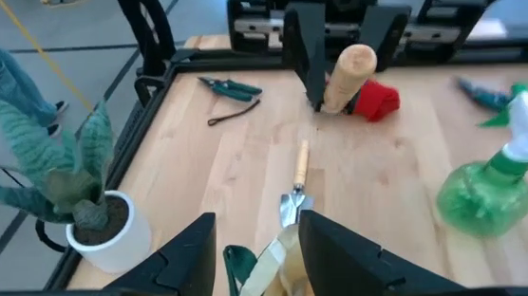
the bottle near 482,197 lateral position vs fingertips (centimeters): right by 29.8
remaining stroke from the gripper tips to the bag near 269,275 (centimeters): 12.5
the bottle near 482,197 distance from viewpoint (centimeters): 36.6
